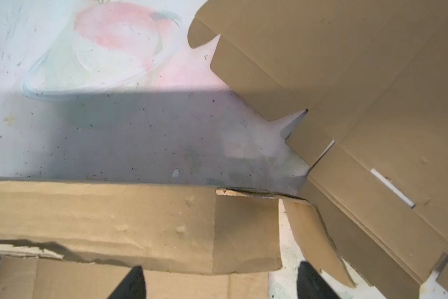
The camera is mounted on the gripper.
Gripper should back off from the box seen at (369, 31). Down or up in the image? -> down
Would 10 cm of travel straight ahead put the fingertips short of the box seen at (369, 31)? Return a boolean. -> true
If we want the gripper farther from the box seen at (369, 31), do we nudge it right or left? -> left
